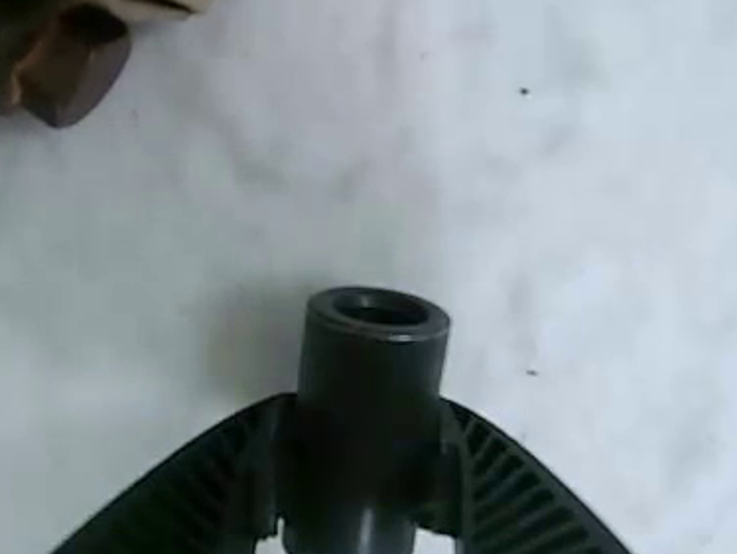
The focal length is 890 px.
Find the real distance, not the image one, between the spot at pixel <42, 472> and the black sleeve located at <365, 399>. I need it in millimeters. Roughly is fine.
~55 mm
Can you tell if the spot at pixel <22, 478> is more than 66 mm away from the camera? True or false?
True
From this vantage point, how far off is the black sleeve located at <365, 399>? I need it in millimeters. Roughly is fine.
Its depth is about 104 mm.
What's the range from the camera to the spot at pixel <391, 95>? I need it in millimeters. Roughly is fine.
Approximately 118 mm.
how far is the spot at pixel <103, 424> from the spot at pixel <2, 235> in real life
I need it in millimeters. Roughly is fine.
Just about 30 mm.
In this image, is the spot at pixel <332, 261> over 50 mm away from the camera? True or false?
True
